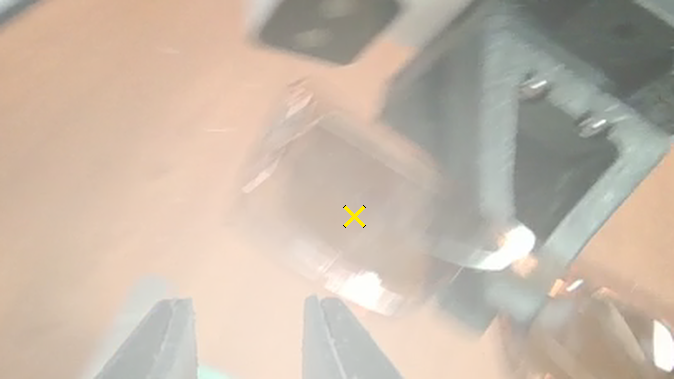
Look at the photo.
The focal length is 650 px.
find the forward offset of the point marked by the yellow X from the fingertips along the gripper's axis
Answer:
64 millimeters.
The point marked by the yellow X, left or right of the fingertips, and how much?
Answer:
26 millimeters right.
